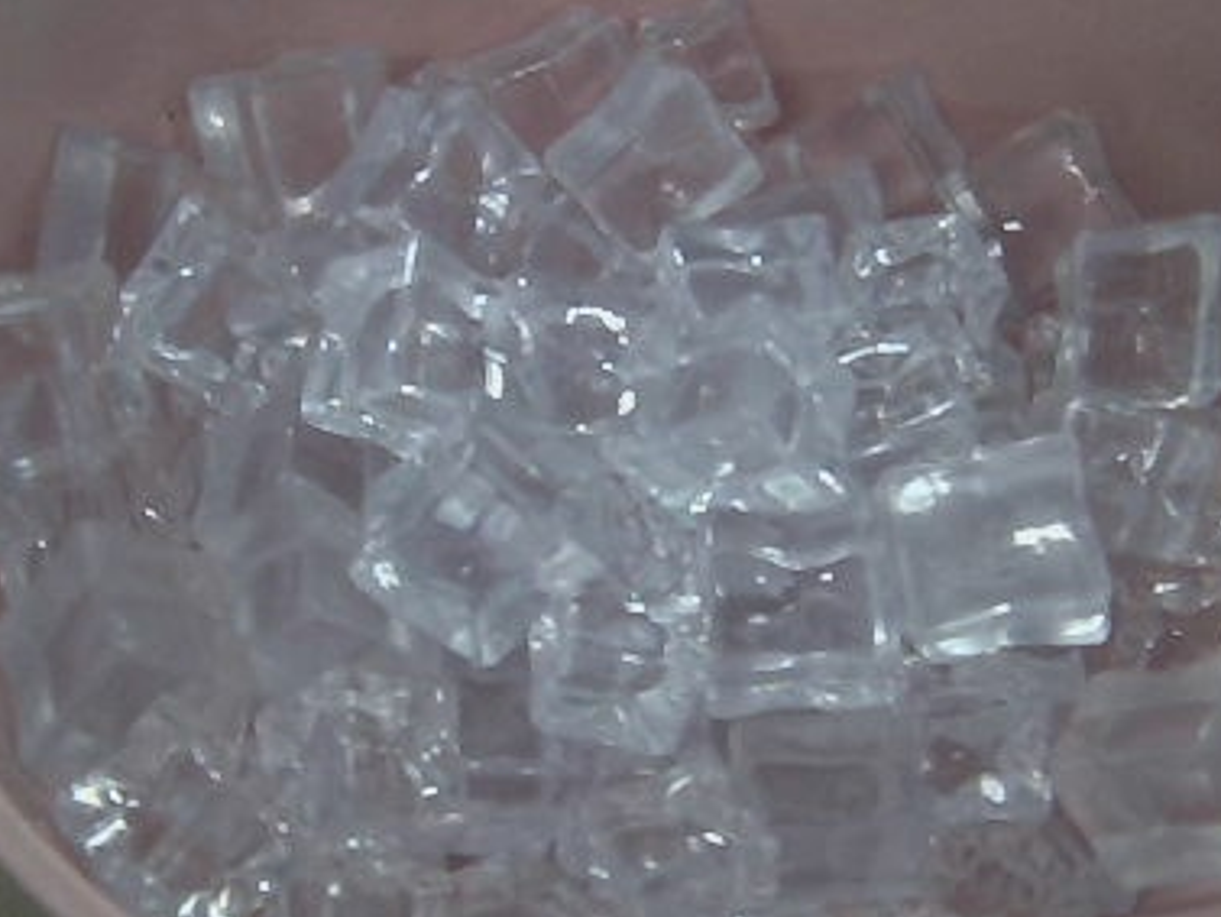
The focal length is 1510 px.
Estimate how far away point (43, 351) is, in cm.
17.6
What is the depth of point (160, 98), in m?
0.212
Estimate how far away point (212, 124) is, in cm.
21.5
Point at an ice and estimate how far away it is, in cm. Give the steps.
Position in the image: (1193, 779)
Edges: (1183, 670), (1194, 887)
Apparent size = √((1194 - 1183)² + (887 - 670)²) = 217 px
Actual size ≈ 2.7 cm
Distance = focal length · actual size / apparent size = 1510 · 2.7 / 217 = 18.8 cm
